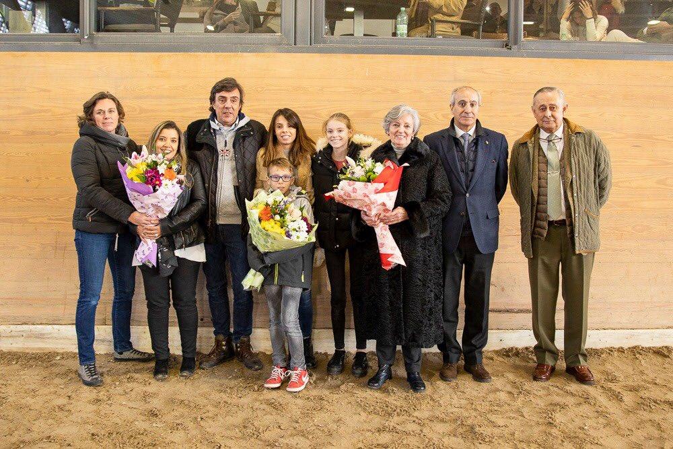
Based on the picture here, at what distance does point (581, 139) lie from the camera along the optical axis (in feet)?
10.2

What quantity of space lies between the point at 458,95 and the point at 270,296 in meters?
1.58

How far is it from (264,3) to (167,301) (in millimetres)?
2130

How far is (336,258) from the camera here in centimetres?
320

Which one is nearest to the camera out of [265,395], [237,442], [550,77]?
[237,442]

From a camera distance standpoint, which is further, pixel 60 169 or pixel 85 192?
pixel 60 169

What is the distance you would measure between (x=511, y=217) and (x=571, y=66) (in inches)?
43.8

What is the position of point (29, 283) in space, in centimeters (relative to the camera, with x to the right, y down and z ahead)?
(-213, 41, 370)

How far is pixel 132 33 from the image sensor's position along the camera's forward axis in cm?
370

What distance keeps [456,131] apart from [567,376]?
1615mm

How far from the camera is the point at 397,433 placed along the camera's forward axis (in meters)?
2.52

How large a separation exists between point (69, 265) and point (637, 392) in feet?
12.1

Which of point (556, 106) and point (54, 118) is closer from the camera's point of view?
point (556, 106)

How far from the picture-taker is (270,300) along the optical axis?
10.0 ft

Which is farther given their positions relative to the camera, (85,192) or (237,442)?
(85,192)

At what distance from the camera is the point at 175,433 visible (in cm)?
252

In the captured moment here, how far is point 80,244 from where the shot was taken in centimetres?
309

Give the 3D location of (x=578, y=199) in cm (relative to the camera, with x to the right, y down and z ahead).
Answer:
(138, -14, 304)

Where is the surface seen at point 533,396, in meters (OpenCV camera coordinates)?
(1.09, 0.95, 2.94)

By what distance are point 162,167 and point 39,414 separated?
141 centimetres

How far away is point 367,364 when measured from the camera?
129 inches

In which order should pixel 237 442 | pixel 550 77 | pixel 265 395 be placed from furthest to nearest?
1. pixel 550 77
2. pixel 265 395
3. pixel 237 442

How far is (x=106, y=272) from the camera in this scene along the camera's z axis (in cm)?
365
